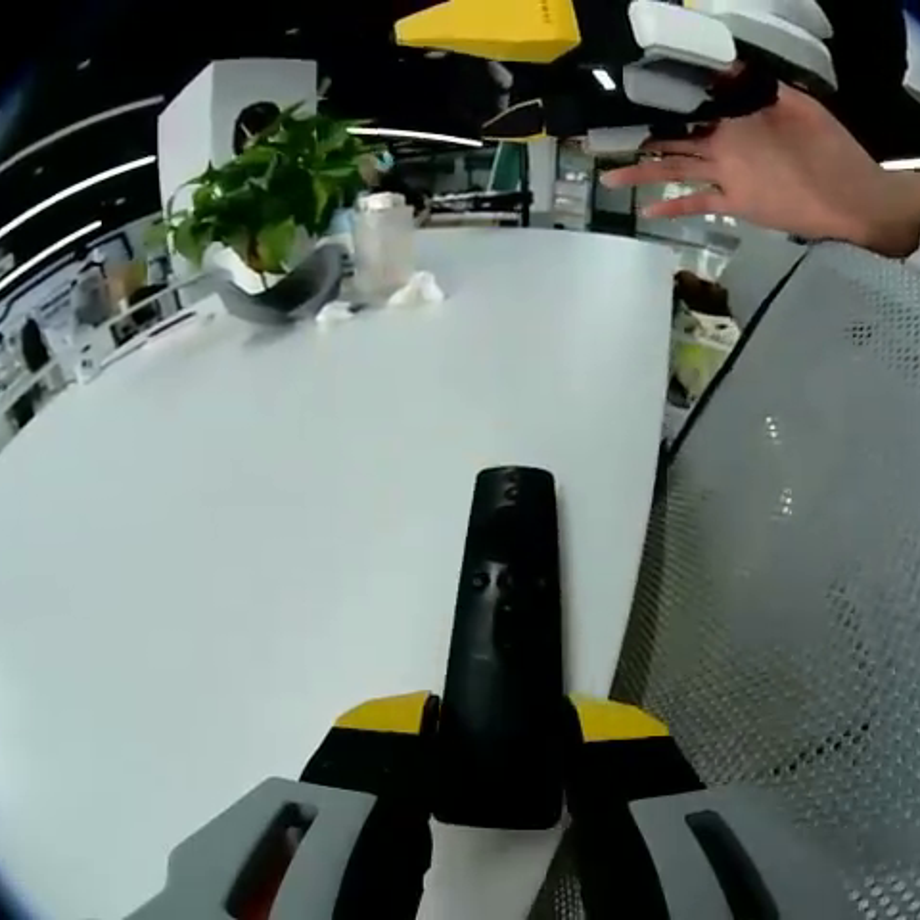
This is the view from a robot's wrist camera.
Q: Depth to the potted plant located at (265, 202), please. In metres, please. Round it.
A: Roughly 0.35 m from the viewpoint.
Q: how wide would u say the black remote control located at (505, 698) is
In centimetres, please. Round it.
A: Roughly 3 cm.
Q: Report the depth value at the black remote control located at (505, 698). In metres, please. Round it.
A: 0.10 m.
